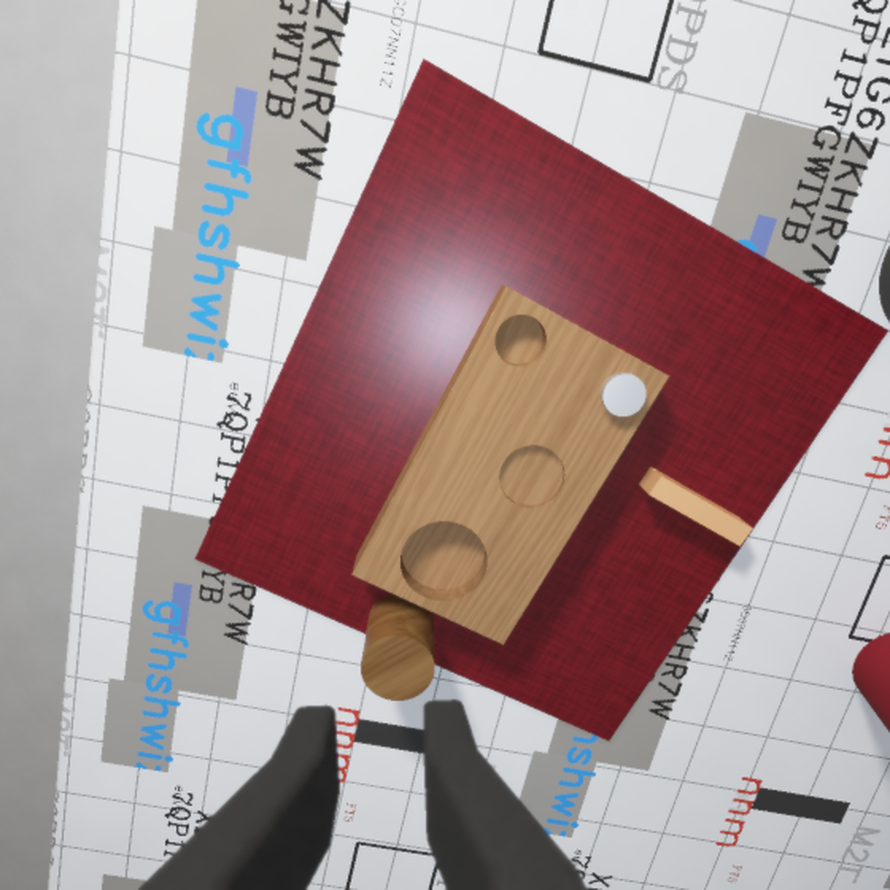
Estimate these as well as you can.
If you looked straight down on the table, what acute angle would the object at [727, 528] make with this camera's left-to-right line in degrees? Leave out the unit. 30
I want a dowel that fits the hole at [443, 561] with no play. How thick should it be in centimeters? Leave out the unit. 5
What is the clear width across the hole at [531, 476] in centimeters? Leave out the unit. 4
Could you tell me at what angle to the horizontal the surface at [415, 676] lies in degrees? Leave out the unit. 0
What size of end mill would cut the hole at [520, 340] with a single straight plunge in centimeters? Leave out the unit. 3
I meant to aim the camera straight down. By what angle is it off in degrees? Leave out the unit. 15
